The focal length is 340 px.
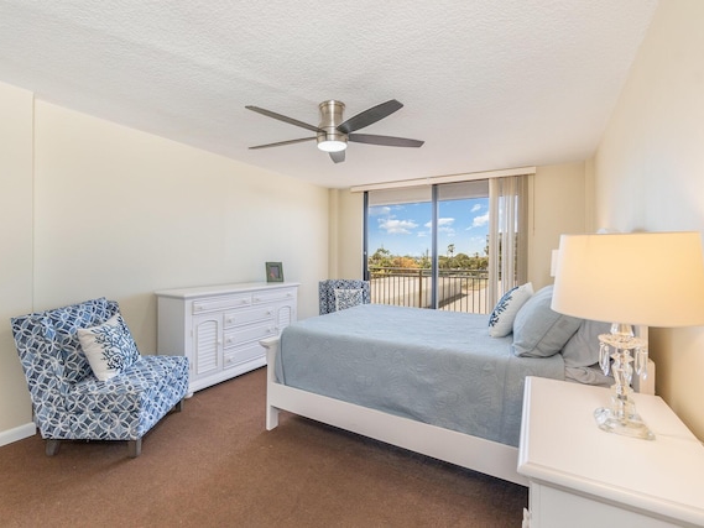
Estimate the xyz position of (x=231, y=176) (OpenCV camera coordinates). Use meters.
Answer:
(-1.42, -1.03, 3.97)

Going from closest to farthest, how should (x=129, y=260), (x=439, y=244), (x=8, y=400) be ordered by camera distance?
(x=8, y=400) < (x=129, y=260) < (x=439, y=244)

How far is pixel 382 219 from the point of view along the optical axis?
18.0 feet

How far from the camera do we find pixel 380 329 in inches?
96.8

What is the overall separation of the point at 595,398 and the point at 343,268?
14.8ft

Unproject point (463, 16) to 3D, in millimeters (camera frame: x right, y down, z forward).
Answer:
(512, -1141, 1566)

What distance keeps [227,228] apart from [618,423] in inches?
149

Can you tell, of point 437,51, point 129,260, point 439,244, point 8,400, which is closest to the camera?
point 437,51

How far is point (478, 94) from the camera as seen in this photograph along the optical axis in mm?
2321

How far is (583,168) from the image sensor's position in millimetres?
3952

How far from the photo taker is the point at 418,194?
5077mm

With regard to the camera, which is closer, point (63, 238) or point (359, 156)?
point (63, 238)

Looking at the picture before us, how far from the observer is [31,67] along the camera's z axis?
203 centimetres

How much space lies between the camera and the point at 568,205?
402 centimetres

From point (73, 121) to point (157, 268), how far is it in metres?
1.36

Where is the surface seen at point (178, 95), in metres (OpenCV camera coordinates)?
(-1.22, -1.18, 2.36)

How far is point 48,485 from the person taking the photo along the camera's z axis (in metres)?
1.84

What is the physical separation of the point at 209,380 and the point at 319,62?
2.84 meters

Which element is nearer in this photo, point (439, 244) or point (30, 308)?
point (30, 308)

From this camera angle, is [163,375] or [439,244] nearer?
[163,375]

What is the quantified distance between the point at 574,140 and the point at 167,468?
13.7 ft

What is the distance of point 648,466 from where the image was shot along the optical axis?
90 cm

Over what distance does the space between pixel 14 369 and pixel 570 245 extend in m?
3.36
